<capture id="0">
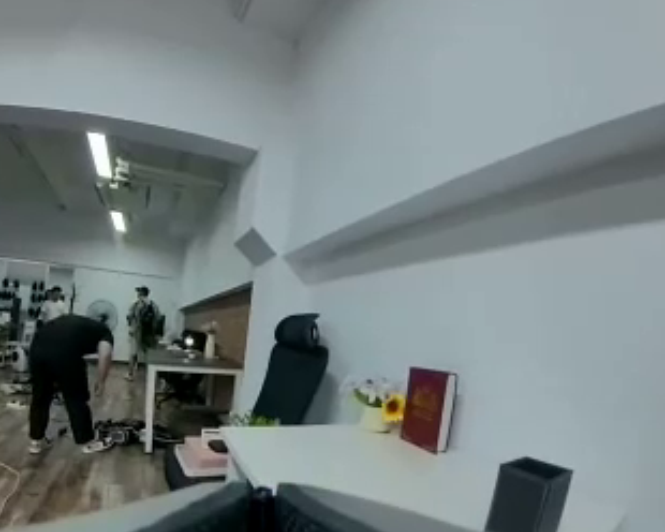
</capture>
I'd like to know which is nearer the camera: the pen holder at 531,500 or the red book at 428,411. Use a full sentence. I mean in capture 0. Measured from the camera, the closer of the pen holder at 531,500 and the red book at 428,411 is the pen holder.
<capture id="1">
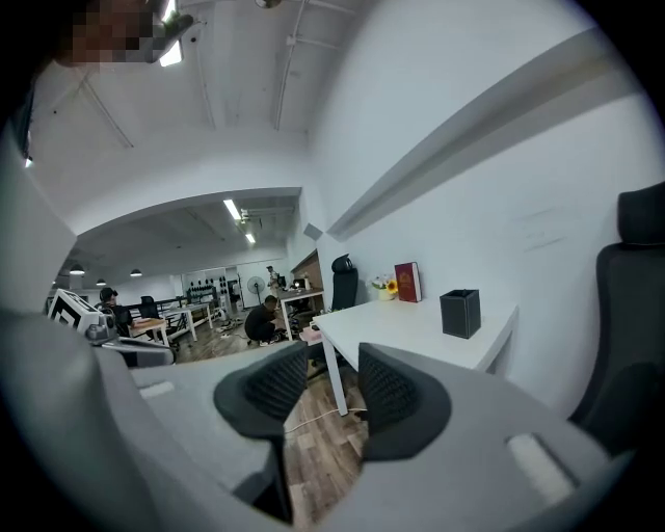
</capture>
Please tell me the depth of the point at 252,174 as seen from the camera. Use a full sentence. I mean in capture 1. The z-distance from the camera to the point at 252,174 is 5.4 ft.
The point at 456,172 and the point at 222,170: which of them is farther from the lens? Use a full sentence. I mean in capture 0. For the point at 456,172 versus the point at 222,170, the deeper object is the point at 222,170.
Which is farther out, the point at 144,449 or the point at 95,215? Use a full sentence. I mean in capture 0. Depth comparison of the point at 144,449 and the point at 95,215: the farther is the point at 95,215.
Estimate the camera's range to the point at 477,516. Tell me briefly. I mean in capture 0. The depth at the point at 477,516 is 1.5 ft.
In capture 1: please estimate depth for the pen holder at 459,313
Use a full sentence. The range from the camera to the pen holder at 459,313 is 1.1 ft.
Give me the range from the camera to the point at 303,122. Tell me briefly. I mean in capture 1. The point at 303,122 is at a depth of 5.7 ft.
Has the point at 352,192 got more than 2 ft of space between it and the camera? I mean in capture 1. Yes.
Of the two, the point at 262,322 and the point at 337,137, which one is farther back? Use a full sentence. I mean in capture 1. Of the point at 262,322 and the point at 337,137, the one farther from the camera is the point at 262,322.
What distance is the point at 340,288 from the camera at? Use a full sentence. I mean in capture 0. The range from the camera to the point at 340,288 is 5.0 ft.
